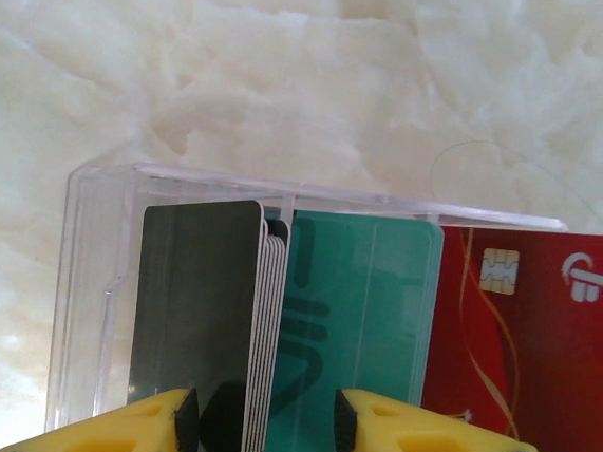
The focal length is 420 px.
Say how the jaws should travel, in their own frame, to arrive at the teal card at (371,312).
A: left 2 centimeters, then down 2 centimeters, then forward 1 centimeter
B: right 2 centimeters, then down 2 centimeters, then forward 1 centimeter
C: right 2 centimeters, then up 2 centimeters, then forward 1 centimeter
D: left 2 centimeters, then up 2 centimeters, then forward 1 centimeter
C
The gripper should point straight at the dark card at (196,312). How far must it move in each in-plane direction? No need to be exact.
Left 2 centimeters, then up 2 centimeters
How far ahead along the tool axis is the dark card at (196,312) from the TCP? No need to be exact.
1 centimeter
